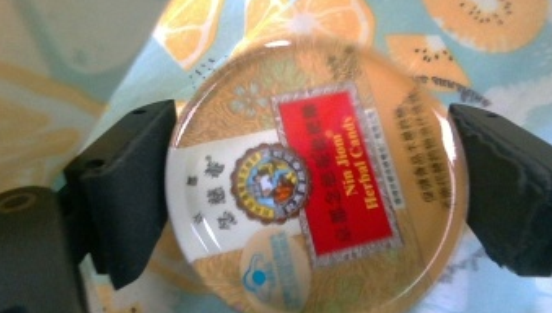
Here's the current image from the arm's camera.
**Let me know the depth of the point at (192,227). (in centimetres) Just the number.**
7.1

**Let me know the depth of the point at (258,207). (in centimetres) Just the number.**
7.1

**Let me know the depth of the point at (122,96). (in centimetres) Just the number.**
11.3

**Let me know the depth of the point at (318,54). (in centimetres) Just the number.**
7.5

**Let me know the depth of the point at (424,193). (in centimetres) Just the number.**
7.2

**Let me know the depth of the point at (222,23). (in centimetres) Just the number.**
12.1

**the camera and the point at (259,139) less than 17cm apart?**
yes

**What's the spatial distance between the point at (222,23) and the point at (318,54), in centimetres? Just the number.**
5.9

